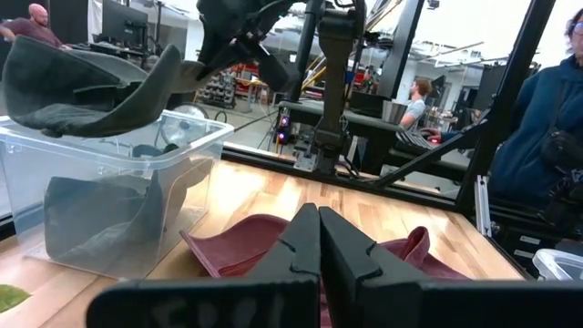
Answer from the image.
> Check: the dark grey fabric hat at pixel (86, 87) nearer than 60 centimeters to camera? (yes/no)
yes
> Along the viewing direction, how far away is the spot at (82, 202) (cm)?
around 29.8 centimeters
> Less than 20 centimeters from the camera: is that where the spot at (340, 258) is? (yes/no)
yes
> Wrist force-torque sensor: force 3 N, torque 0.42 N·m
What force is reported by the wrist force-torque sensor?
The reported force is 3 N.
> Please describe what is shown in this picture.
The picture shows a wooden tabletop in a workshop-like room, with a dark red fabric item in front of the camera's gripper, a clear plastic bin containing grey fabric items, and another robot arm holding a grey fabric item above the bin, while several people are visible in the background.
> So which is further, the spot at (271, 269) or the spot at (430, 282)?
the spot at (271, 269)
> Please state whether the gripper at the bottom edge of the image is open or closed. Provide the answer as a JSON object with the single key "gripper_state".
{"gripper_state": "closed"}
